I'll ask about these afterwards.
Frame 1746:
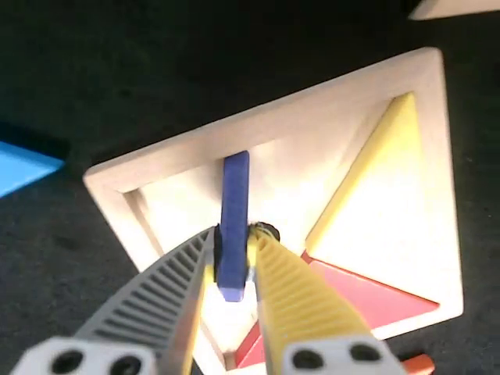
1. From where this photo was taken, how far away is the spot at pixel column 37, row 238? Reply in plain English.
Somewhere near 5 inches.
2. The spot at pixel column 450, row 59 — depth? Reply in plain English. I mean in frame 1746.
Approximately 5 inches.
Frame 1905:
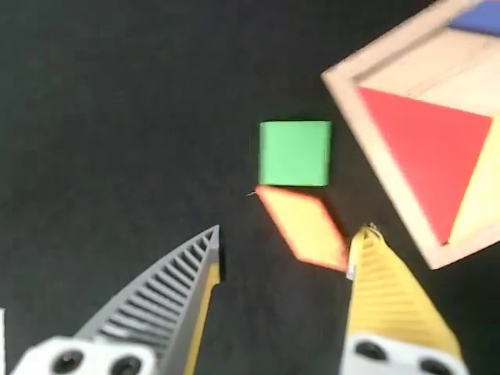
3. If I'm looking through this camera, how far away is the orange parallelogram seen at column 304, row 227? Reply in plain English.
It's about 8 inches away.
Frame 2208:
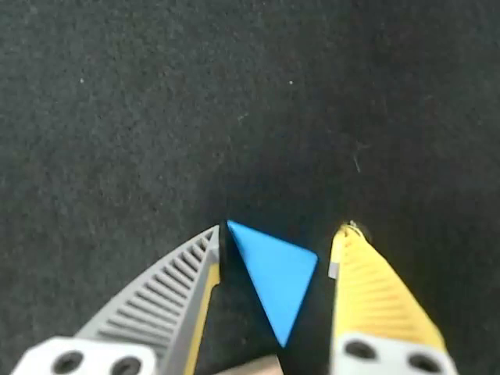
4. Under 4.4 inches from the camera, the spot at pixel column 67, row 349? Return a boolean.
true
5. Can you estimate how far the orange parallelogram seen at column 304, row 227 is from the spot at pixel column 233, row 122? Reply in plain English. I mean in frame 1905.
Best guess: 3 inches.
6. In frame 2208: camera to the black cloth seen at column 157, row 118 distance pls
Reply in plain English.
Somewhere near 5 inches.
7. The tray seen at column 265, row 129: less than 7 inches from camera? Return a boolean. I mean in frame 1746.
true
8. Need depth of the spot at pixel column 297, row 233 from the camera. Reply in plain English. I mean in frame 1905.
Its depth is about 8 inches.
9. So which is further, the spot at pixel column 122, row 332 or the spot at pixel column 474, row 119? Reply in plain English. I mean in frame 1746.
The spot at pixel column 474, row 119, I'd say.
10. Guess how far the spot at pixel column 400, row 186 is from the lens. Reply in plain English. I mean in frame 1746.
Close to 5 inches.
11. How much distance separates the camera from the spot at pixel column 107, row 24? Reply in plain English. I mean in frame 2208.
Depth: 5 inches.
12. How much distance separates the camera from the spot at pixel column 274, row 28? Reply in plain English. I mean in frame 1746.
Somewhere near 4 inches.
